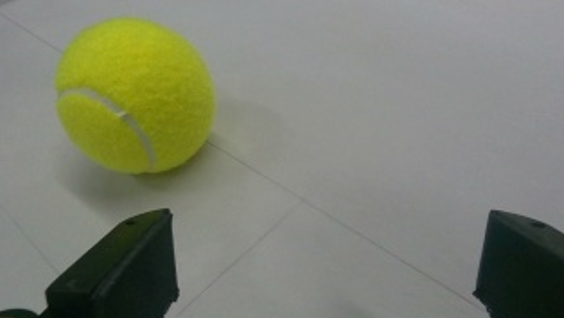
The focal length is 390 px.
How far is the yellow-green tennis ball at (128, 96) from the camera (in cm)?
15.4
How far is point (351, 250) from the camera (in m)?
0.158
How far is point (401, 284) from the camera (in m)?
0.147
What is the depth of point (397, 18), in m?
0.279
